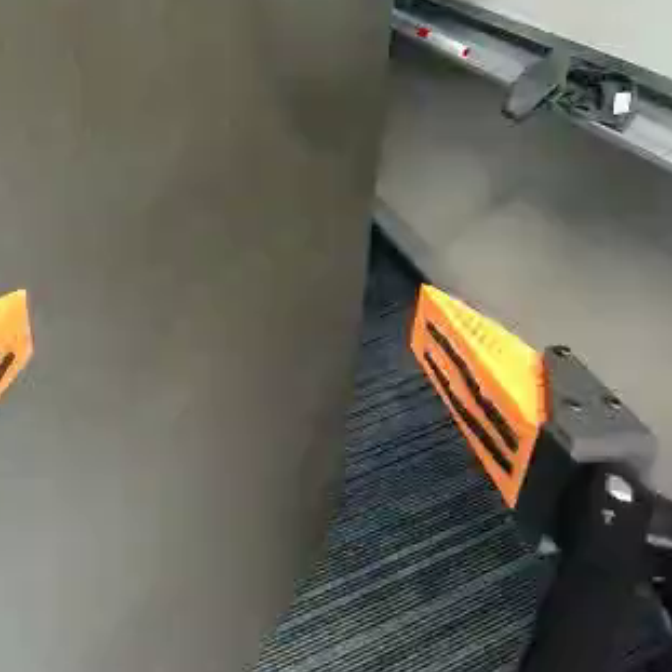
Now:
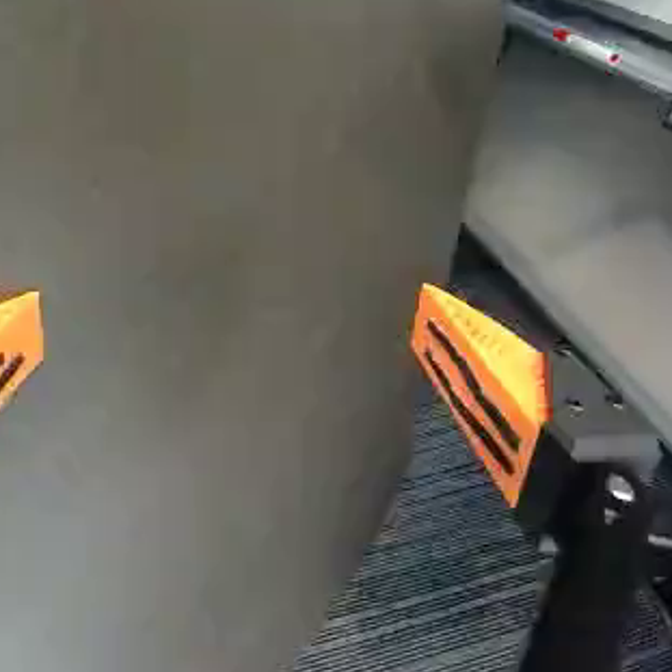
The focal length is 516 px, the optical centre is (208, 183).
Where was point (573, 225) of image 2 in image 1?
[458, 211]
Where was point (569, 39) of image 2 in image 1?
[429, 36]
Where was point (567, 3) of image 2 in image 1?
[431, 2]
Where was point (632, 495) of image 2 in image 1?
on the gripper
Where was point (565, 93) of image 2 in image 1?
[441, 87]
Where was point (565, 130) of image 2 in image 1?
[444, 121]
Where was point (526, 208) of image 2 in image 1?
[419, 197]
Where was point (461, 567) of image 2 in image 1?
[363, 551]
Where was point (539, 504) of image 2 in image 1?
on the gripper
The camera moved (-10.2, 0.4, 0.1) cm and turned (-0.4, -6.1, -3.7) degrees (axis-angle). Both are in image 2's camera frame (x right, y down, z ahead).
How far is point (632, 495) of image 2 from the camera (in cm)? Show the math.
Same point in image 1: it moves with the camera, so can't triangulate
Depth ~ 10.2 cm
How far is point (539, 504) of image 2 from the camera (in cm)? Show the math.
Same point in image 1: it moves with the camera, so can't triangulate
Depth ~ 11.4 cm
